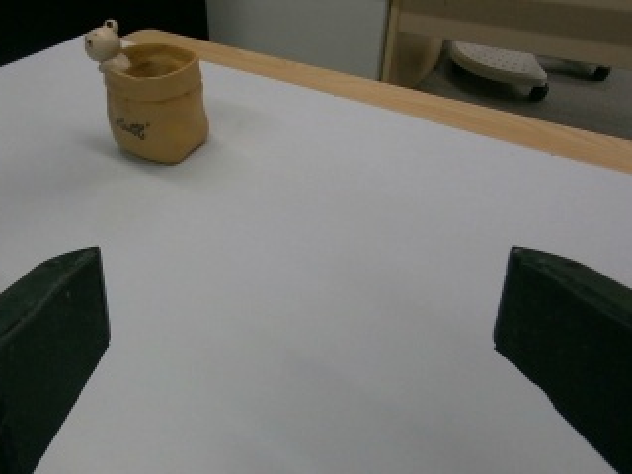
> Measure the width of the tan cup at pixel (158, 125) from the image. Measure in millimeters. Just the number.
79
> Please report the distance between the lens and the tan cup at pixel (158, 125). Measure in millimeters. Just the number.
336
